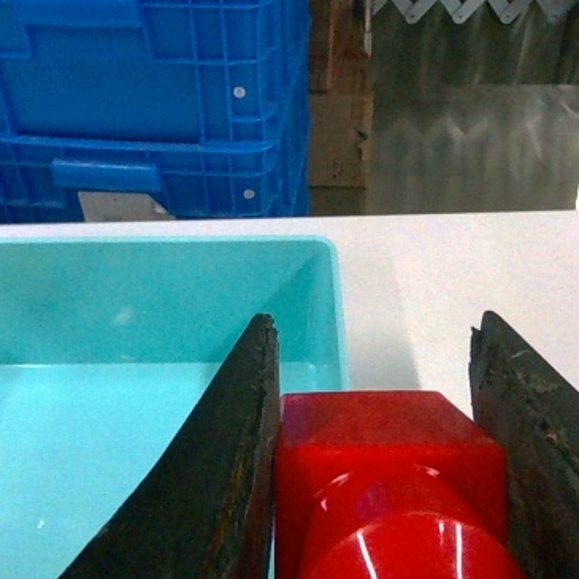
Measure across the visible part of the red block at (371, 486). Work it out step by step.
True span ≈ 2.9 cm
Opposite edges: (276, 486), (506, 486)
Apparent span = 506 − 276 = 230 px
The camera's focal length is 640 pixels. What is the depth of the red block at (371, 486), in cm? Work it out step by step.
Distance = focal length × true span / apparent span = 640 × 2.9 / 230 = 8.1 cm
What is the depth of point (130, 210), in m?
0.637
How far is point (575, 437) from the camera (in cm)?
7.0
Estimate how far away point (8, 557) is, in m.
0.319
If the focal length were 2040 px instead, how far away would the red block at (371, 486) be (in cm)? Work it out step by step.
Distance = focal length × true span / apparent span = 2040 × 2.9 / 230 = 25.7 cm
